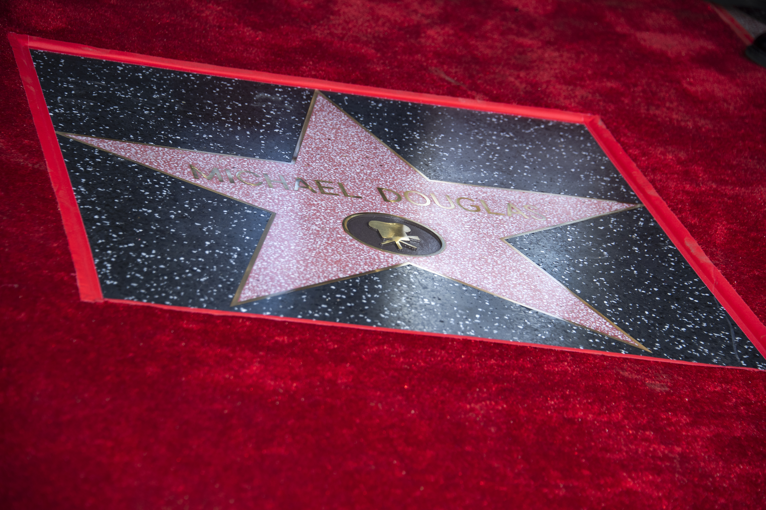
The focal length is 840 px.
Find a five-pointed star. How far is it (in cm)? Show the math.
Pixel: (351, 190)
Edges: (71, 135), (641, 346)
Apparent size = √((641 − 71)² + (346 − 135)²) = 608 px
Real size ≈ 81.7 cm
Distance = focal length × real size / apparent size = 840 × 81.7 / 608 = 112.9 cm
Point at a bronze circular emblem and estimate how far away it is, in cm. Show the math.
Pixel: (394, 234)
Edges: (343, 222), (444, 246)
Apparent size = √((444 − 343)² + (246 − 222)²) = 104 px
Real size ≈ 13.6 cm
Distance = focal length × real size / apparent size = 840 × 13.6 / 104 = 109.8 cm
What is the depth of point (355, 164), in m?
1.206
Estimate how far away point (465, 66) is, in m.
1.545
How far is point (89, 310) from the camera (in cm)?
90.7
